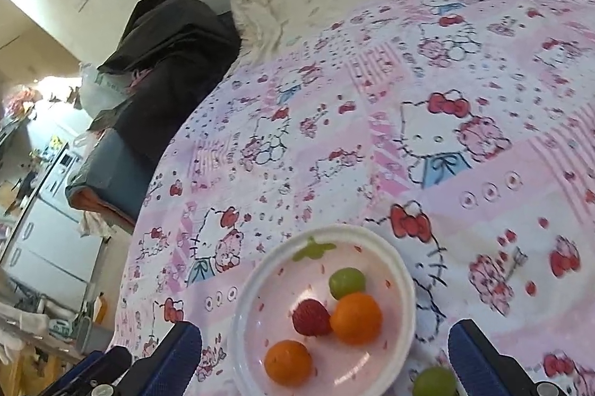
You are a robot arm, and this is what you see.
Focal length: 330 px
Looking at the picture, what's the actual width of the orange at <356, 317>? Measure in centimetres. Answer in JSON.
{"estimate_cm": 4.2}
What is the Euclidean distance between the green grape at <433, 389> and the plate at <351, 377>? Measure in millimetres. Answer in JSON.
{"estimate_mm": 87}
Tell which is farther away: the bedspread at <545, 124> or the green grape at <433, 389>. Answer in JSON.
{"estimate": "bedspread"}
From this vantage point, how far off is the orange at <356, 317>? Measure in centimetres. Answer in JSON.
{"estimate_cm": 25.5}
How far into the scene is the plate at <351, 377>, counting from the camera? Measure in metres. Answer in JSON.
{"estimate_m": 0.265}
